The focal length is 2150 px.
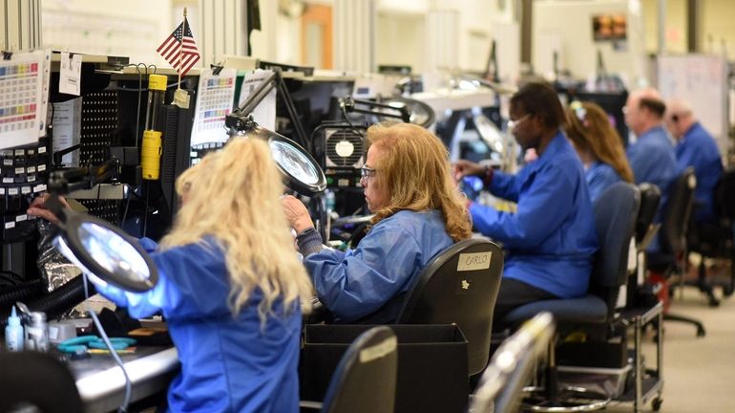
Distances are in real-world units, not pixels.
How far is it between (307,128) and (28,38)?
2107mm

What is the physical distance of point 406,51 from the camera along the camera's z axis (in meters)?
21.0

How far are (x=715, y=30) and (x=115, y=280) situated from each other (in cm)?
2788

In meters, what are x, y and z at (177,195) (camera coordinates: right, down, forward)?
(-0.52, -0.03, 5.85)

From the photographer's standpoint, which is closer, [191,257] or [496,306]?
[191,257]

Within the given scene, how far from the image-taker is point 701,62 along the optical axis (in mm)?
18407

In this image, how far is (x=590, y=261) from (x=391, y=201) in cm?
254

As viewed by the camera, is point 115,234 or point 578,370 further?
point 578,370

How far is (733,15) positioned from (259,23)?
23.9 metres

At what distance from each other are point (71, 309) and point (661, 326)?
423cm

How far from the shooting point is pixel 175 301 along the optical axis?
13.9ft

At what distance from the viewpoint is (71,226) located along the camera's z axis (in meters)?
4.01

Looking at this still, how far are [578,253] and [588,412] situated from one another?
1343mm

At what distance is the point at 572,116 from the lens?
9.71 m

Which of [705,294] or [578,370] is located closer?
[578,370]

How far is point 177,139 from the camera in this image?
587cm

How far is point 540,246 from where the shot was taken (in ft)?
26.8

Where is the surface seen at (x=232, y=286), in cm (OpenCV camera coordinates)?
(-27, 16, 423)

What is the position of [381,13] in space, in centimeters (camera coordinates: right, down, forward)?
(13, -179, 1999)

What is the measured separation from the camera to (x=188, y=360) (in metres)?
4.38

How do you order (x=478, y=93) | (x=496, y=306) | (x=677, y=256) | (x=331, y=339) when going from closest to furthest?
(x=331, y=339) < (x=496, y=306) < (x=478, y=93) < (x=677, y=256)

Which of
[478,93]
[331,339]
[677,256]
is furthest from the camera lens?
[677,256]

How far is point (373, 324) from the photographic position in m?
5.56
